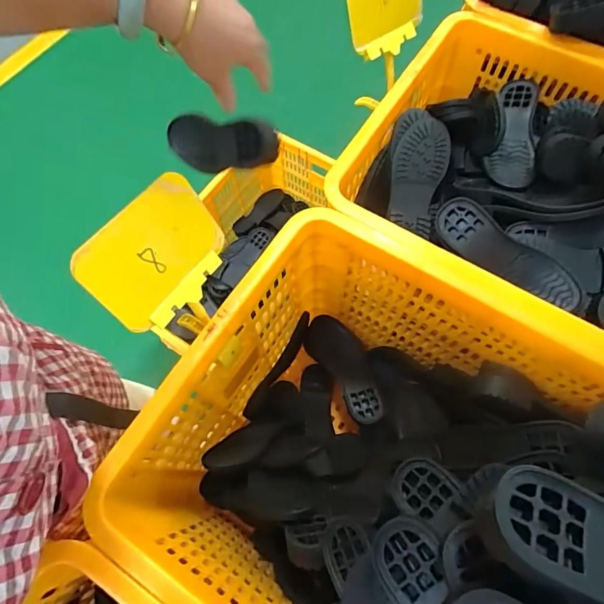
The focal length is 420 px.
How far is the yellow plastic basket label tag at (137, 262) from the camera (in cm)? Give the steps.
Endpoints: (99, 303), (201, 201)
True span ≈ 14.0 cm
Span in the image = sqrt((201 - 99)^2 + (303 - 201)^2) = 144 px
Distance from the camera = focal length * true span / span in the image = 420 * 14.0 / 144 = 40.8 cm
